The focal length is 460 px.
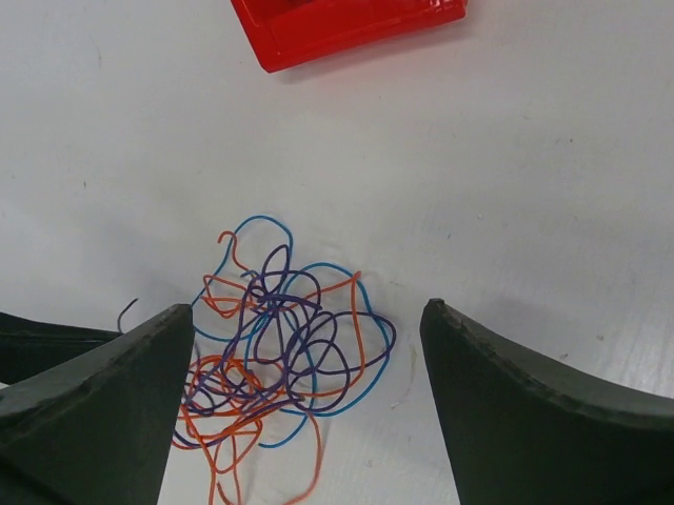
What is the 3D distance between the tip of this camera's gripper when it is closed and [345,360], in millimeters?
116

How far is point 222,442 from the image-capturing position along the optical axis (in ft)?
0.928

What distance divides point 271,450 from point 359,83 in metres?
0.228

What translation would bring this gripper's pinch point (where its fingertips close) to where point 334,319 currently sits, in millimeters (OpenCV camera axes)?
(9, 21, 113)

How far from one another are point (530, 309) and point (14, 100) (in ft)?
1.728

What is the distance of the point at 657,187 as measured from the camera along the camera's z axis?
20.4cm

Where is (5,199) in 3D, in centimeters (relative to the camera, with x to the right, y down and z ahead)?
(-33.4, -5.4, 43.3)

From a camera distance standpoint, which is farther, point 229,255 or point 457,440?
point 229,255

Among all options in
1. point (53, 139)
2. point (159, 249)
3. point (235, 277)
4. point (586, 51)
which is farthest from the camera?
point (53, 139)

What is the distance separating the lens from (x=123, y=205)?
35.5 cm

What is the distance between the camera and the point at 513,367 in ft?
0.295

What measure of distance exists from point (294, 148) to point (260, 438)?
182 millimetres

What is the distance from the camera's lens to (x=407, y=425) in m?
0.236

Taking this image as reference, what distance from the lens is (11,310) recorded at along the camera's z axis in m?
0.404

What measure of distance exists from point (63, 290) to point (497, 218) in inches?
13.72

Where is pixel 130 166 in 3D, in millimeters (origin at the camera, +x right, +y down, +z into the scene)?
(-169, -70, 358)

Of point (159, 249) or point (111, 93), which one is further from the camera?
point (111, 93)

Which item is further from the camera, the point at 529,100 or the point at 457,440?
the point at 529,100

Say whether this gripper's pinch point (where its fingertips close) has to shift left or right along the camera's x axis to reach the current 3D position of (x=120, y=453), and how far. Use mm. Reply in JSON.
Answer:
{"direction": "left", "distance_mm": 33}

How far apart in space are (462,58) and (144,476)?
24.5 centimetres

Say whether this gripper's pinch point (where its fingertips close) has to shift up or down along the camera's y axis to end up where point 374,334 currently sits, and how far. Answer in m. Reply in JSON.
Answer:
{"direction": "down", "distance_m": 0.027}

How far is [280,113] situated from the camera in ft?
0.982

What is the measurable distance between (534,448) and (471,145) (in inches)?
7.53

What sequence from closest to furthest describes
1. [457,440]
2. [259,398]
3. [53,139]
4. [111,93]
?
[457,440]
[259,398]
[111,93]
[53,139]

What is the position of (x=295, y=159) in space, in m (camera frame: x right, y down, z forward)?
(-0.027, -0.060, 0.289)

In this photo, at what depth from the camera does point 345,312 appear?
26.0 cm

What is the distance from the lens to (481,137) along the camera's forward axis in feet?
0.788
